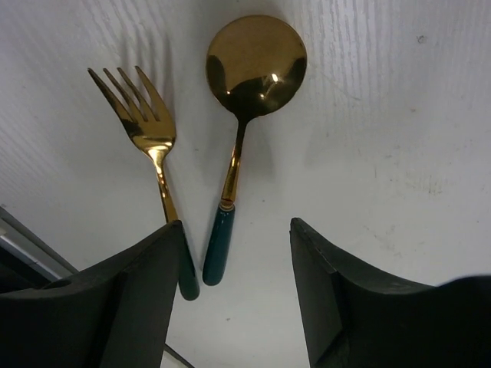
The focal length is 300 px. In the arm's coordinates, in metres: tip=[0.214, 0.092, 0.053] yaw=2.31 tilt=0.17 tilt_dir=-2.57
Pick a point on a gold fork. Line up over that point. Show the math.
Gold fork: at (150, 129)
Where the gripper would land: (236, 190)
Offset right in the image ≈ -0.039 m
Offset up in the image ≈ 0.039 m
Image right, in the arm's axes = (cos(yaw), sin(yaw)) = (cos(2.31), sin(2.31)) = (-0.674, 0.739)
Image up, in the arm's axes = (-sin(yaw), cos(yaw)) = (-0.739, -0.674)
Move = offset right × image right + offset up × image up = -0.039 × (-0.674, 0.739) + 0.039 × (-0.739, -0.674) = (-0.003, -0.055) m
Goal = tip + move = (0.214, 0.092) + (-0.003, -0.055) = (0.211, 0.037) m
Distance to move = √((-0.003)² + (-0.055)²) = 0.055 m
Lined up before the move (within 0.02 m)? 0.055 ≥ 0.02, so no
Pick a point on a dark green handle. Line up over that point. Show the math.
Dark green handle: at (217, 252)
Where the gripper would land: (236, 190)
Offset right in the image ≈ -0.015 m
Offset up in the image ≈ -0.053 m
Image right, in the arm's axes = (cos(yaw), sin(yaw)) = (cos(2.31), sin(2.31)) = (-0.674, 0.739)
Image up, in the arm's axes = (-sin(yaw), cos(yaw)) = (-0.739, -0.674)
Move = offset right × image right + offset up × image up = -0.015 × (-0.674, 0.739) + (-0.053) × (-0.739, -0.674) = (0.049, 0.025) m
Goal = tip + move = (0.214, 0.092) + (0.049, 0.025) = (0.263, 0.117) m
Distance to move = √(0.049² + 0.025²) = 0.055 m
Lined up before the move (within 0.02 m)? 0.055 ≥ 0.02, so no
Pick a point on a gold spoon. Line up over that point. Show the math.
Gold spoon: at (256, 57)
Where the gripper would land: (236, 190)
Offset right in the image ≈ 0.010 m
Offset up in the image ≈ 0.073 m
Image right, in the arm's axes = (cos(yaw), sin(yaw)) = (cos(2.31), sin(2.31)) = (-0.674, 0.739)
Image up, in the arm's axes = (-sin(yaw), cos(yaw)) = (-0.739, -0.674)
Move = offset right × image right + offset up × image up = 0.010 × (-0.674, 0.739) + 0.073 × (-0.739, -0.674) = (-0.061, -0.042) m
Goal = tip + move = (0.214, 0.092) + (-0.061, -0.042) = (0.153, 0.050) m
Distance to move = √((-0.061)² + (-0.042)²) = 0.074 m
Lined up before the move (within 0.02 m)? 0.074 ≥ 0.02, so no
